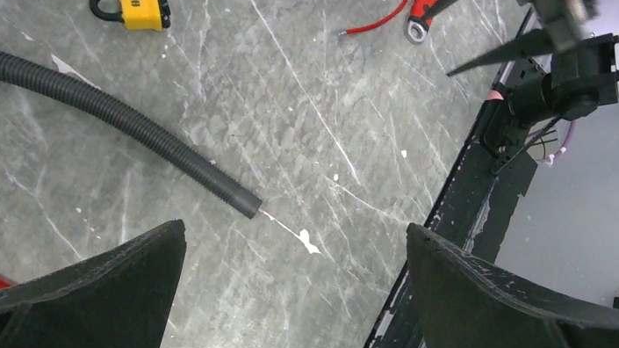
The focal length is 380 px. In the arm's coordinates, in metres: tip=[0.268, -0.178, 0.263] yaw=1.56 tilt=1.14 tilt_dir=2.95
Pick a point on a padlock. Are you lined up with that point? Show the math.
Padlock: pixel (145, 13)
Where the gripper would land if lowered straight down: (210, 252)
Error right in the picture ≈ -0.082 m
Error up in the picture ≈ 0.222 m
Picture right, in the arm's axes = (cos(yaw), sin(yaw)) = (cos(1.56), sin(1.56)) = (0.011, 1.000)
Picture up, in the arm's axes = (-sin(yaw), cos(yaw)) = (-1.000, 0.011)
Move = error right × picture right + error up × picture up = -0.082 × (0.011, 1.000) + 0.222 × (-1.000, 0.011) = (-0.223, -0.080) m
Goal = tip + move = (0.268, -0.178) + (-0.223, -0.080) = (0.045, -0.258) m
Length of the move = √((-0.223)² + (-0.080)²) = 0.237 m
Lined up (within 0.02 m)? 0.237 ≥ 0.02, so no
